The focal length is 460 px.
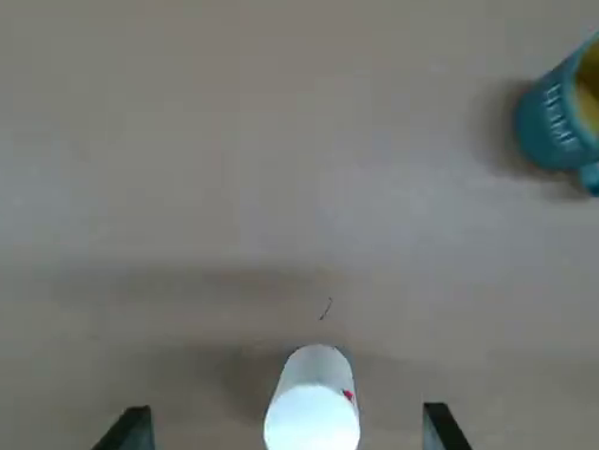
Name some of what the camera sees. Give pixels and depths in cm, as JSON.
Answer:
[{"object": "tall white plastic-looking lid", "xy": [312, 431], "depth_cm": 26.8}]

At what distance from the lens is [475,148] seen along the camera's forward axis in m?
0.37

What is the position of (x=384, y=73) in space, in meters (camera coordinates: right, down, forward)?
(0.071, -0.125, 0.381)

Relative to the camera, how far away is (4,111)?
40.7cm

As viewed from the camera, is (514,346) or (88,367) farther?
(88,367)

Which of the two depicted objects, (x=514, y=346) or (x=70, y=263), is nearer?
(x=514, y=346)

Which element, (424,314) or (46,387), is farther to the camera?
(46,387)

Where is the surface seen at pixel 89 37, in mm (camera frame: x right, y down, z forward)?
(-179, -160, 403)

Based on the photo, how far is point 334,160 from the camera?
0.38 m

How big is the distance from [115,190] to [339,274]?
204 mm

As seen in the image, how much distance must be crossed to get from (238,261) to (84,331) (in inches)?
5.78

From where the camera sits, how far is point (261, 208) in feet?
1.27

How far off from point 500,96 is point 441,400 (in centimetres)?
25.6

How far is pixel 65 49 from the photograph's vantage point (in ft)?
1.32

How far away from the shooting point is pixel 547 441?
1.178 ft

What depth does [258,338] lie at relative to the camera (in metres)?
0.38

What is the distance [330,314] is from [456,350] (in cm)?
10.9

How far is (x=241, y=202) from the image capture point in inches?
15.25
